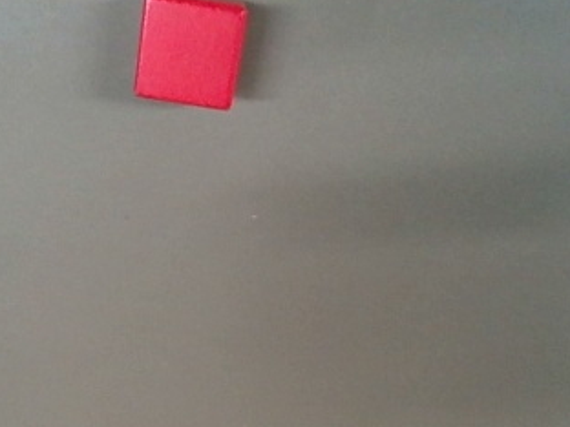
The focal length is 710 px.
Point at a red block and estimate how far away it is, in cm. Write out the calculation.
Pixel: (192, 31)
Edges: (141, 41), (240, 57)
Size in pixels = √((240 - 141)² + (57 - 41)²) = 100 px
Actual size ≈ 5.0 cm
Distance from the camera = focal length · actual size / size in pixels = 710 · 5.0 / 100 = 35.5 cm
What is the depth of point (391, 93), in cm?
39.9
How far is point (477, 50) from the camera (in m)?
0.385
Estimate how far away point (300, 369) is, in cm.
48.4
